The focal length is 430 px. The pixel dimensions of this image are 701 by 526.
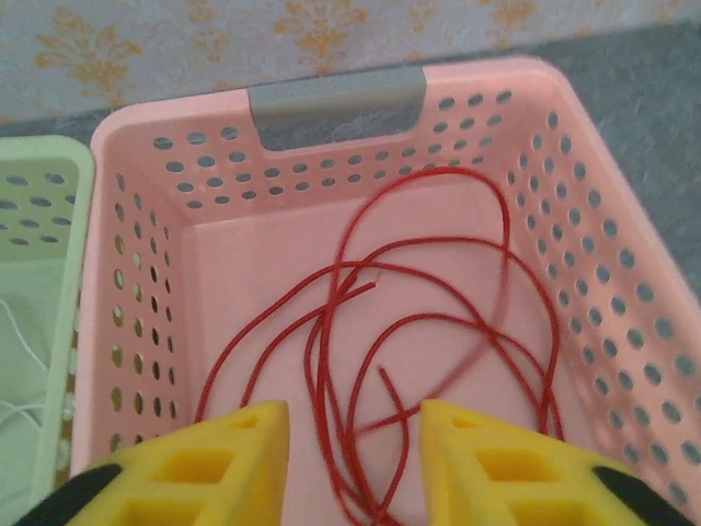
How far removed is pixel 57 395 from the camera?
0.429ft

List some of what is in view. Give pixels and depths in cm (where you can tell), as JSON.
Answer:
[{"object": "red cable", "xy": [323, 373]}, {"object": "pink basket", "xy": [219, 181], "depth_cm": 22.1}]

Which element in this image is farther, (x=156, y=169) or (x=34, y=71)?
(x=34, y=71)

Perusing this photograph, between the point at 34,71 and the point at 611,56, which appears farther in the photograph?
the point at 611,56

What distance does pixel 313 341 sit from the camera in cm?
21.9

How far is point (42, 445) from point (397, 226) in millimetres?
187

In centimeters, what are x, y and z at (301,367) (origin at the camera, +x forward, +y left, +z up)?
(21.6, 2.7, -5.5)

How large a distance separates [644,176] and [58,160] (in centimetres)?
32.8

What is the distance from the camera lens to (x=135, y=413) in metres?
0.15

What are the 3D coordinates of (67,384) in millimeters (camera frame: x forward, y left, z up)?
(133, 90, -39)

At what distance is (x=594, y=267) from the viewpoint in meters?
0.19

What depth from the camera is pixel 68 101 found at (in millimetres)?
280

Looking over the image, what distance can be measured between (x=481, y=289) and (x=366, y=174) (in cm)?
9.0

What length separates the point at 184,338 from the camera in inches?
8.50

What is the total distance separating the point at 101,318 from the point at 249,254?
100mm

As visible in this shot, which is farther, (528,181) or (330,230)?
(330,230)

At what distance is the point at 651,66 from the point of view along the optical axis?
323 mm

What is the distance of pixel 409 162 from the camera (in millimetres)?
238
